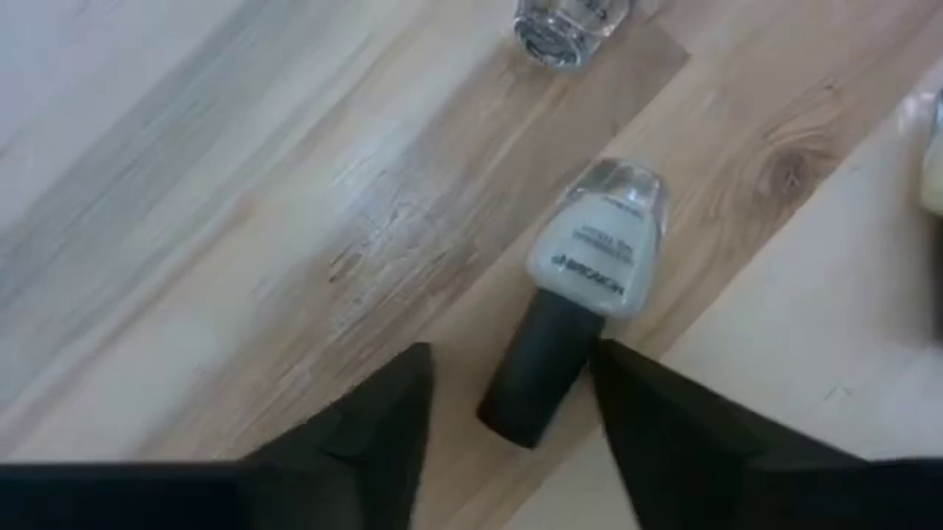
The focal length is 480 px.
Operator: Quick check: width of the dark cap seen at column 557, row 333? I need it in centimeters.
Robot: The dark cap seen at column 557, row 333: about 1.6 cm.
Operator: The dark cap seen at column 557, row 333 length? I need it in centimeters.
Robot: It comes to about 3.2 cm.
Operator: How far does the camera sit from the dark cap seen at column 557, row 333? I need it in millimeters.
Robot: 98 mm.
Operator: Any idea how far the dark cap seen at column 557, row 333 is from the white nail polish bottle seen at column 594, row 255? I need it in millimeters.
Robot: Somewhere around 18 mm.
